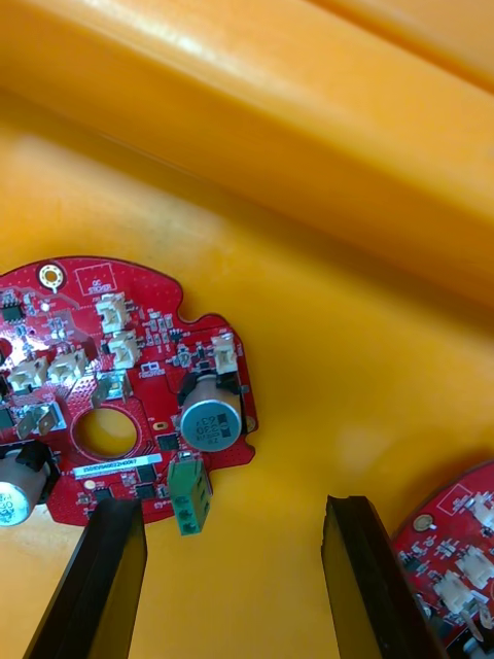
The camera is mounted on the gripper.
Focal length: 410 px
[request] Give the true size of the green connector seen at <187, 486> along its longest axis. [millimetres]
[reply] 21
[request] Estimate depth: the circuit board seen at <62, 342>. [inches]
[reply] 4.4
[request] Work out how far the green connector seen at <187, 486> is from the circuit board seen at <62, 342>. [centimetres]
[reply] 5.5
